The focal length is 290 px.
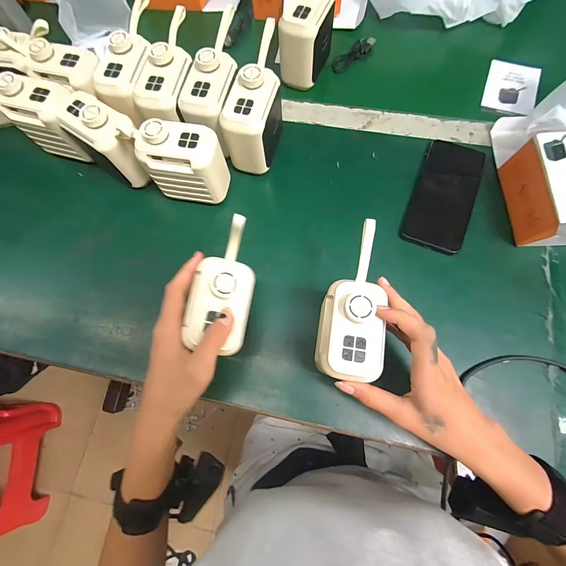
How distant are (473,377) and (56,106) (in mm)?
570

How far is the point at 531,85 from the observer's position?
41.8 cm

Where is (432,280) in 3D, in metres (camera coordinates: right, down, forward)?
(0.190, -0.003, 0.362)

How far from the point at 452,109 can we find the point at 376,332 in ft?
1.95

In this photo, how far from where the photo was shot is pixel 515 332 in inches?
13.03

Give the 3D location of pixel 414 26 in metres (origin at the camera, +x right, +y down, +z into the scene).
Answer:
(0.227, -0.445, 0.495)

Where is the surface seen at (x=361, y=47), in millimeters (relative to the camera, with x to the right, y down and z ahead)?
(122, -366, 444)

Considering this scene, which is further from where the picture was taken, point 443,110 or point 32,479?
point 32,479

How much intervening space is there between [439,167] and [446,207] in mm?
59

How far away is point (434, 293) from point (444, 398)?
0.560 ft

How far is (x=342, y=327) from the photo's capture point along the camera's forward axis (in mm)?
247

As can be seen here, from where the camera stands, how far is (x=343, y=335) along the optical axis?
0.807ft

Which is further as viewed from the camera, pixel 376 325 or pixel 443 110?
pixel 443 110

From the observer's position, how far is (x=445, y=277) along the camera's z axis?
357 mm

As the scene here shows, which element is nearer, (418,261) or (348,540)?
(348,540)

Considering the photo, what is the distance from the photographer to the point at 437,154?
0.39 metres

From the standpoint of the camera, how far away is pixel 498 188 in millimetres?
371

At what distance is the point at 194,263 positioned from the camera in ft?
0.89

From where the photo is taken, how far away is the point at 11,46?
13.84 inches

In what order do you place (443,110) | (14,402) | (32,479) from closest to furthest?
(443,110), (32,479), (14,402)

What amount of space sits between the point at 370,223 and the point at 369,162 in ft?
0.61

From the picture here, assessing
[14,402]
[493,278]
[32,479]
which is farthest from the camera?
[14,402]

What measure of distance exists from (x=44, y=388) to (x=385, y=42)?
1.55 metres
